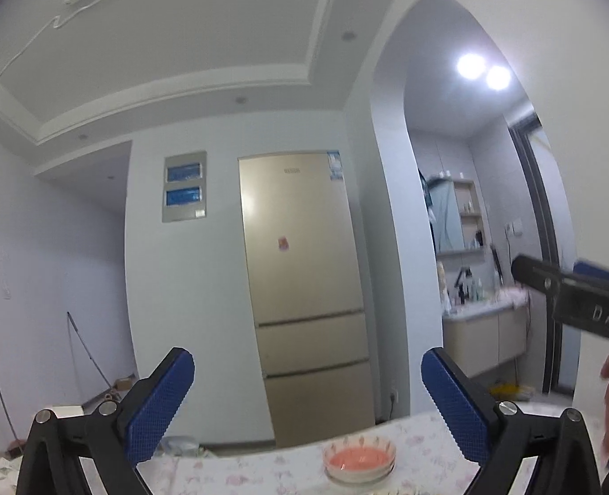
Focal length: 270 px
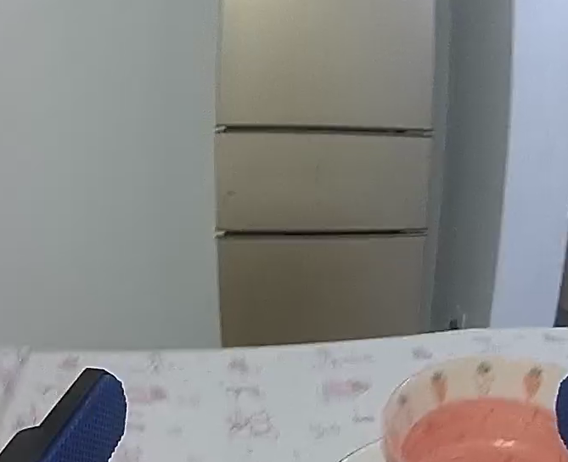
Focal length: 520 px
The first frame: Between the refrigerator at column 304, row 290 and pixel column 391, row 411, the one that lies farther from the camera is pixel column 391, row 411.
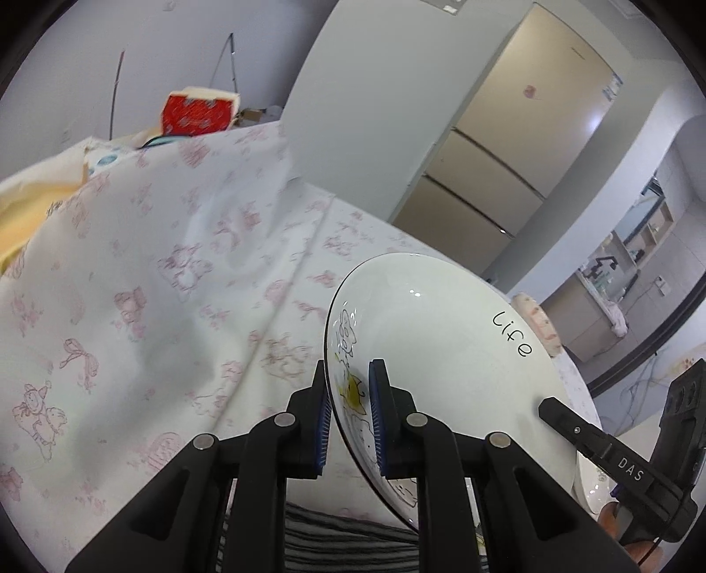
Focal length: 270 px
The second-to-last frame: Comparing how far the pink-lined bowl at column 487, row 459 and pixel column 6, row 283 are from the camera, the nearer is the pink-lined bowl at column 487, row 459.
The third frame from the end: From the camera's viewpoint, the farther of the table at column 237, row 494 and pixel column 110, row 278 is pixel column 110, row 278.
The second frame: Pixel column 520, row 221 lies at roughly 1.38 meters from the camera.
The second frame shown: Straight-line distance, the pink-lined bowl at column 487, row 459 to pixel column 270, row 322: 1.05 meters.
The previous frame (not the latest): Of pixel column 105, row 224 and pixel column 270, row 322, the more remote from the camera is pixel column 105, row 224.
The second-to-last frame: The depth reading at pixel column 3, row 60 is 1.56 meters.
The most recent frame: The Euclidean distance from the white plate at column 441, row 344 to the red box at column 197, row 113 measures 0.40 meters.
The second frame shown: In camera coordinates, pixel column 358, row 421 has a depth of 0.44 meters.
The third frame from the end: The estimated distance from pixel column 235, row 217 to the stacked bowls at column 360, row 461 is 1.63 meters.
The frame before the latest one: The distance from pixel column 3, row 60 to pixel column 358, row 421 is 1.72 meters.
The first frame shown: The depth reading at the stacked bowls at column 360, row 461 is 0.36 meters.
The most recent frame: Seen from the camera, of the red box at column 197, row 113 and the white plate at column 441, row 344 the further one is the red box.
